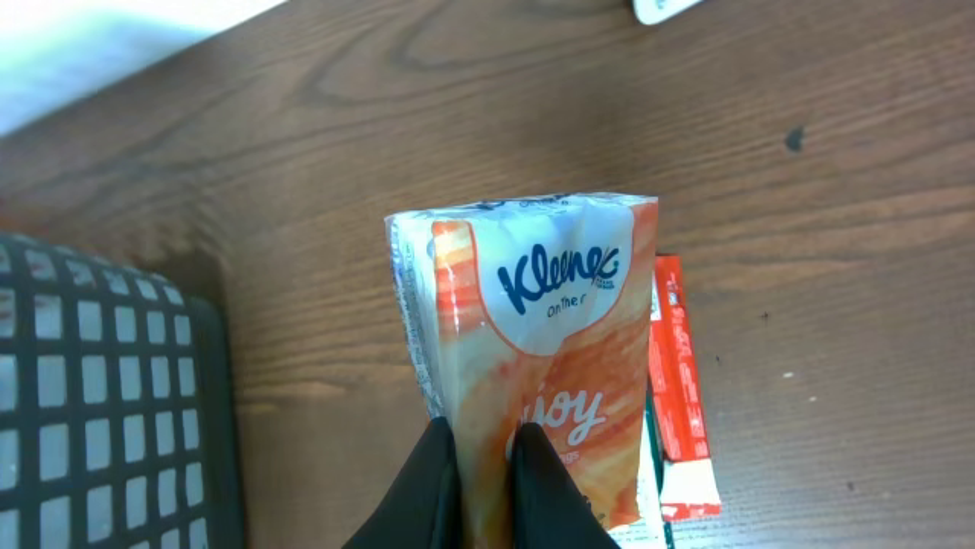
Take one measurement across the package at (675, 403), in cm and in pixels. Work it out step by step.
Real size ≈ 14.8 cm
Opposite edges: (656, 266), (692, 517)
Apparent size = sqrt((692 - 656)^2 + (517 - 266)^2) = 254 px
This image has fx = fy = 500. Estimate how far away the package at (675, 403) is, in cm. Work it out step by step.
Depth = focal length * real size / apparent size = 500 * 14.8 / 254 = 29.1 cm
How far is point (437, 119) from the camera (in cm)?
37.9
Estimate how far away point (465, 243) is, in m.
0.074
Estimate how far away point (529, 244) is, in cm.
7.8
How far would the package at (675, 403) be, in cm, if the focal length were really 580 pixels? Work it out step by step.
Depth = focal length * real size / apparent size = 580 * 14.8 / 254 = 33.8 cm
